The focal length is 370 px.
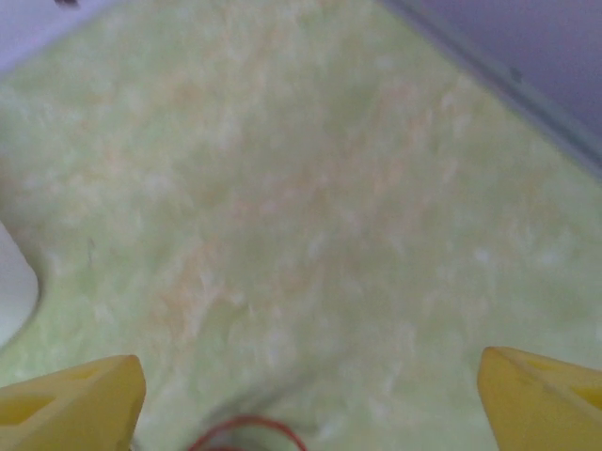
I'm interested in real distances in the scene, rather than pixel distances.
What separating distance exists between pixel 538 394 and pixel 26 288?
0.356 metres

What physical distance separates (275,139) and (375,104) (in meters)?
0.094

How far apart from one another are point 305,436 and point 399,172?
0.667 ft

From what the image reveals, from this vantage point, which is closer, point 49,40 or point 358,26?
point 358,26

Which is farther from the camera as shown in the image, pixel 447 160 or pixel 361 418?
pixel 447 160

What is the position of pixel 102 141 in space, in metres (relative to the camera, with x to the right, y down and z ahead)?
(-0.204, -0.086, 0.369)

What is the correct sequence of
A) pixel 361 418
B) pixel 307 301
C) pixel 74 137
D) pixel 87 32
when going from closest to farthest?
pixel 361 418 < pixel 307 301 < pixel 74 137 < pixel 87 32

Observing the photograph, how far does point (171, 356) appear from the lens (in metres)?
0.275

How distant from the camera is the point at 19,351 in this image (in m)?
0.302

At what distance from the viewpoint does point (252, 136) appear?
334 millimetres

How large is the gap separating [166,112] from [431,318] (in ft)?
1.015

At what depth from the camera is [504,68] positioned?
1.099 ft

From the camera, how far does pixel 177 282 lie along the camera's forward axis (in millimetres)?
296

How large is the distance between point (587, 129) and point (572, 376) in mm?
306

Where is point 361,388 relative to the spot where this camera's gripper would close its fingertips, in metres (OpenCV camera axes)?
(0.037, 0.071, 0.149)

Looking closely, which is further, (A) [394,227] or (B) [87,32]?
(B) [87,32]

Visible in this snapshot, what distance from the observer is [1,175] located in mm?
381

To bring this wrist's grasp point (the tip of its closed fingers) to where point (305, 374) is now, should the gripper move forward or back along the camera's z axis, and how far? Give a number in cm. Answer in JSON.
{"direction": "forward", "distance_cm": 15.9}

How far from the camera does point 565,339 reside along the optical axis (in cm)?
22.8

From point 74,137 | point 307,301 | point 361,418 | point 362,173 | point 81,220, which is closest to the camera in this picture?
point 361,418

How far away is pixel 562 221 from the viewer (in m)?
0.255

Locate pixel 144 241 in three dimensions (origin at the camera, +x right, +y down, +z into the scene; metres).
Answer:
(-0.138, 0.013, 0.317)

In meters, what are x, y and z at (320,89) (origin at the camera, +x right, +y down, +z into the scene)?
(0.015, -0.126, 0.338)

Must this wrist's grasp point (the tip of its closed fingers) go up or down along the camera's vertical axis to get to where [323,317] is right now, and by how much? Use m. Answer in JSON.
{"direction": "down", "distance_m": 0.029}

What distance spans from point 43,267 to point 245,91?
24.7cm

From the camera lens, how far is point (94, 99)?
0.395 metres

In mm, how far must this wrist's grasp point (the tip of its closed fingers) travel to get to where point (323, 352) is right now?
171
